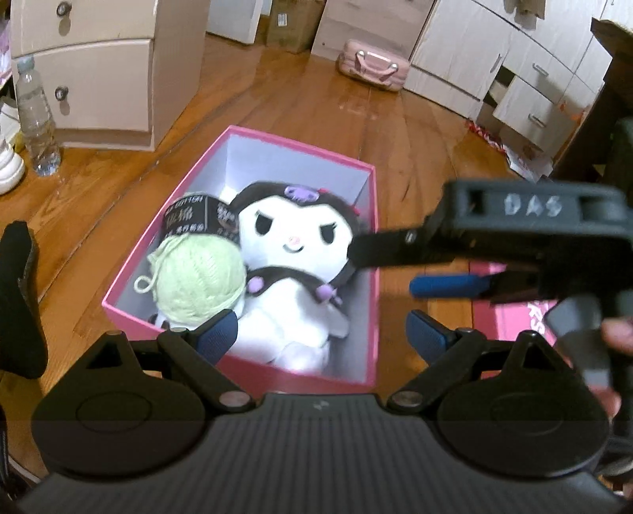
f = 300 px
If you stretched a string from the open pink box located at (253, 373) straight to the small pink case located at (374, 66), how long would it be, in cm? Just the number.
112.5
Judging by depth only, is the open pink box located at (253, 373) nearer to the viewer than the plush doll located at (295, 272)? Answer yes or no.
Yes
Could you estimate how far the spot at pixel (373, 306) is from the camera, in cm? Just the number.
24.0
